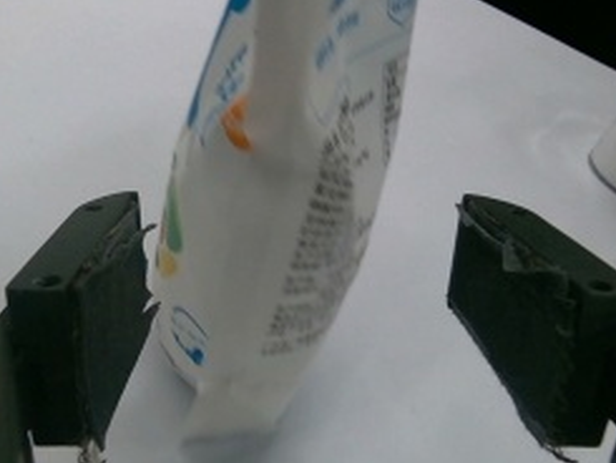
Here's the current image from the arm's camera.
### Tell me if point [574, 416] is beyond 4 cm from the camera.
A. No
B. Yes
B

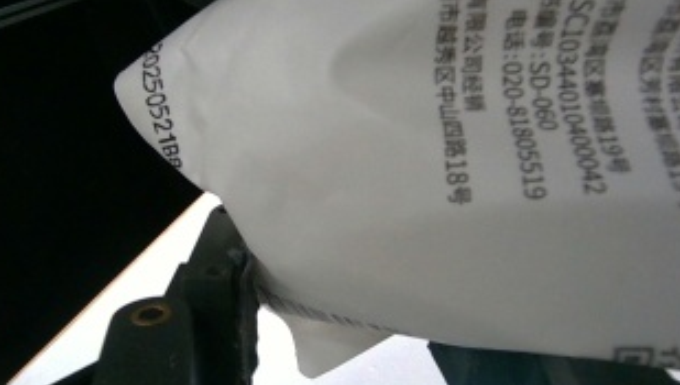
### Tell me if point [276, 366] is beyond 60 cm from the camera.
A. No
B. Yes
A

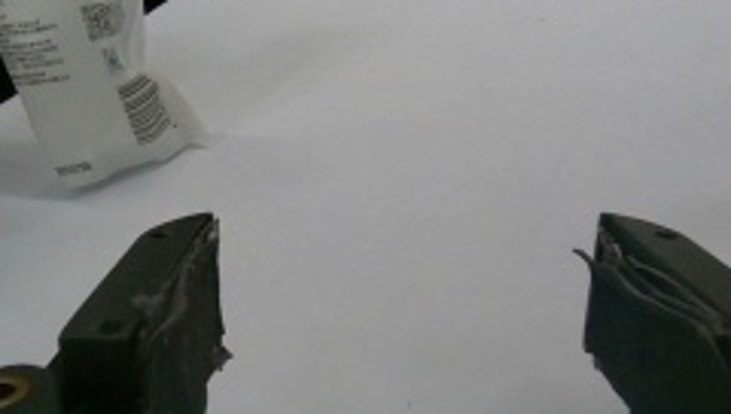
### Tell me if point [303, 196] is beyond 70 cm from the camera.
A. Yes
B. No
B

